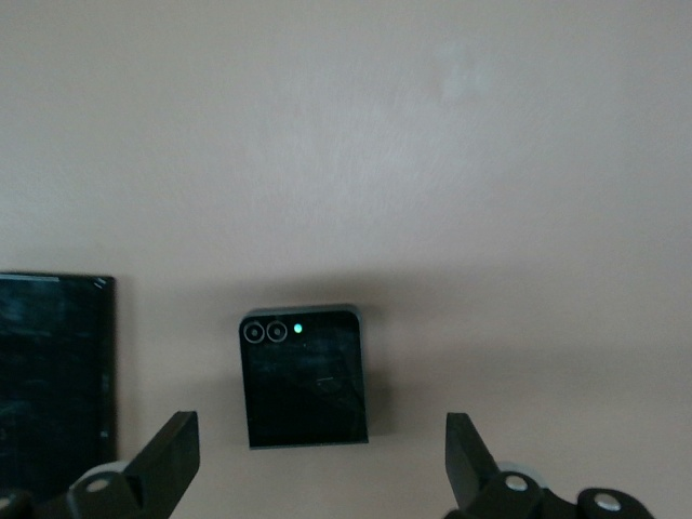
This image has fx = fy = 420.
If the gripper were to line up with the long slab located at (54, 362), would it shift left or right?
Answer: Left
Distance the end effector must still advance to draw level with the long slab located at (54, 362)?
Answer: 8.6 centimeters
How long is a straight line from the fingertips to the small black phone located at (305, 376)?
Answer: 7.5 centimeters
